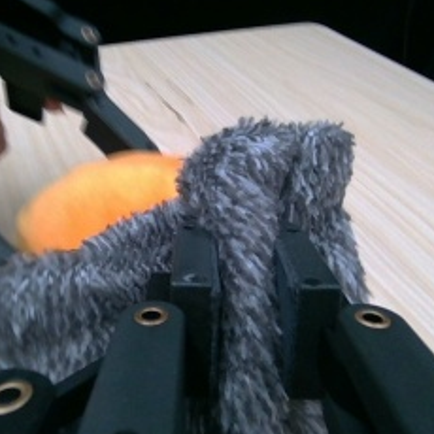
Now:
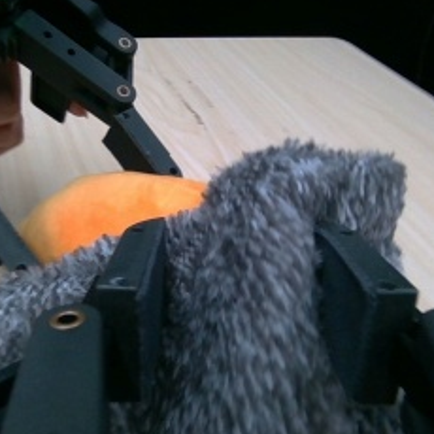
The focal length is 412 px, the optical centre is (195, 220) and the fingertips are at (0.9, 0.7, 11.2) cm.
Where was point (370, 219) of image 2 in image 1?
[325, 188]
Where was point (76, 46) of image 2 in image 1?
[41, 45]
